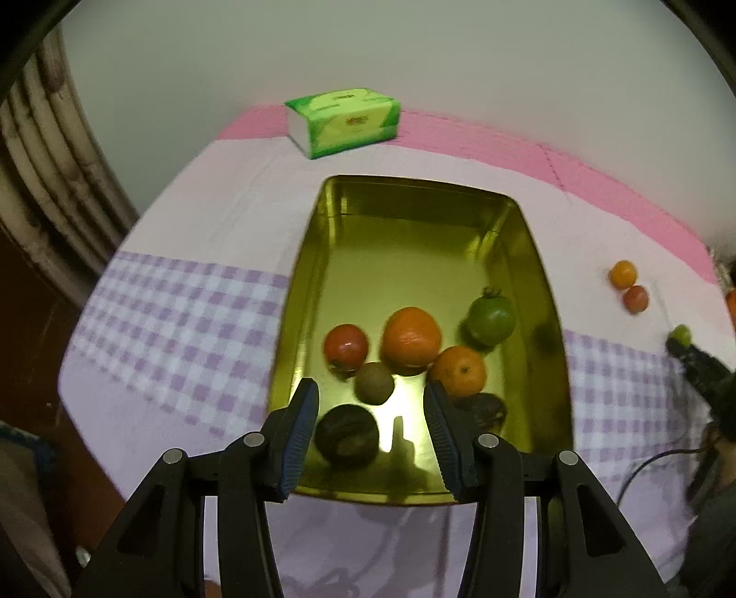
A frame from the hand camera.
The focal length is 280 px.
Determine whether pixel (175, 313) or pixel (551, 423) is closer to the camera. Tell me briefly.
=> It looks like pixel (551, 423) is nearer.
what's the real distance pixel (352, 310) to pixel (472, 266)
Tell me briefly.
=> 11.3 centimeters or so.
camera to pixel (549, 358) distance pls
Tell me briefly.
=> Roughly 16.3 centimeters from the viewpoint.
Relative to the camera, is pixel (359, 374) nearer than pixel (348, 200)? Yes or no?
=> yes
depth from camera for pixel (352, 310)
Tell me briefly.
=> Roughly 21.2 centimeters from the viewpoint.
